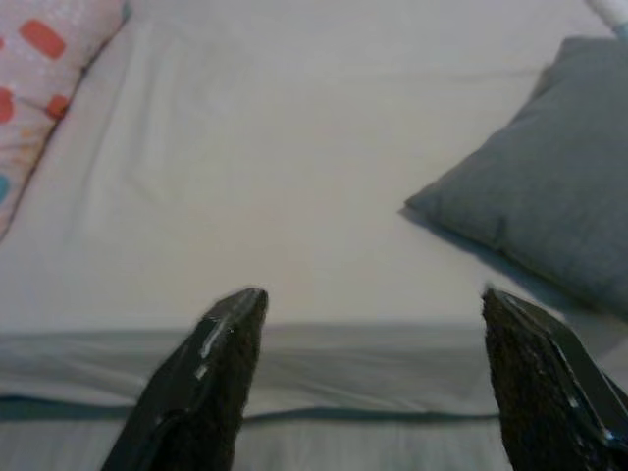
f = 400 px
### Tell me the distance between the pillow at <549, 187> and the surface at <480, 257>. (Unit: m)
0.098

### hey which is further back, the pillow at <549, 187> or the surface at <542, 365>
pillow at <549, 187>

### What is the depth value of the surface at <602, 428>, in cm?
6.1

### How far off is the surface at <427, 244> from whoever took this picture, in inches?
17.7

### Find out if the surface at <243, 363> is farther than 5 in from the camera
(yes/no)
no

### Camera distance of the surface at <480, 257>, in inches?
17.0

